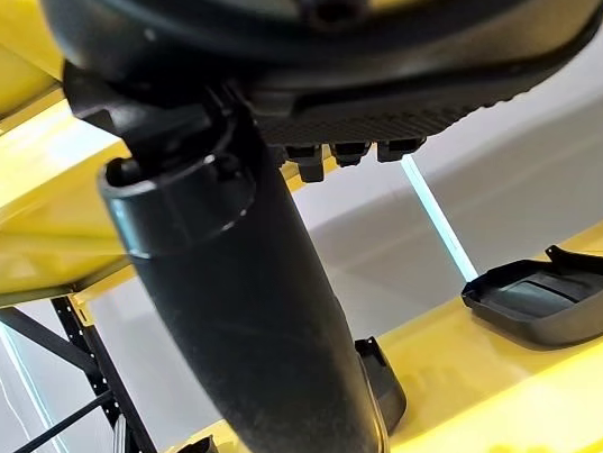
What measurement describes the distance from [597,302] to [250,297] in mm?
389

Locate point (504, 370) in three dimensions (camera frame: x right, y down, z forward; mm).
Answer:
(211, 149, 346)

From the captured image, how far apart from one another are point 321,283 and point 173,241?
3.1cm

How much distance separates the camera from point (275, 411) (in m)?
0.068

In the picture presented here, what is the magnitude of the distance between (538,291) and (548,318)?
14.7cm

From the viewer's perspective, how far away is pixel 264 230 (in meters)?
0.061

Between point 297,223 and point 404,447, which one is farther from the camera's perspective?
point 404,447

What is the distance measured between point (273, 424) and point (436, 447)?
0.298m

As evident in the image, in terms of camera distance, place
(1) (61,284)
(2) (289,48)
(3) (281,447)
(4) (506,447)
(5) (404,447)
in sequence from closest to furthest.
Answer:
(2) (289,48), (3) (281,447), (4) (506,447), (5) (404,447), (1) (61,284)

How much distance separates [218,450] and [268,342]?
0.600 m

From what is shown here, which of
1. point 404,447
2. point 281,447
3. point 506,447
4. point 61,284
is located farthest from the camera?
point 61,284

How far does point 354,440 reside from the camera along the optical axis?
0.275ft

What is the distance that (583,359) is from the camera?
299 millimetres

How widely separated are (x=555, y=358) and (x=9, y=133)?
505 mm

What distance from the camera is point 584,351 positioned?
308mm

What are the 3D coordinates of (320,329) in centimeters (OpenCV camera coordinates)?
(0.4, 2.1, 7.0)

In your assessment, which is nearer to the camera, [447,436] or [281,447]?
[281,447]

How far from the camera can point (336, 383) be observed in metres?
0.074

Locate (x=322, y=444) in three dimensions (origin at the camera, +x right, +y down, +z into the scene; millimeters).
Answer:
(5, 51, 78)

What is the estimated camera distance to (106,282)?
27.96 inches

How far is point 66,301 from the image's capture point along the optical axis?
27.95 inches

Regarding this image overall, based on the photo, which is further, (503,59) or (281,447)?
(281,447)

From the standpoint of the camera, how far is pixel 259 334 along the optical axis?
6.3 centimetres
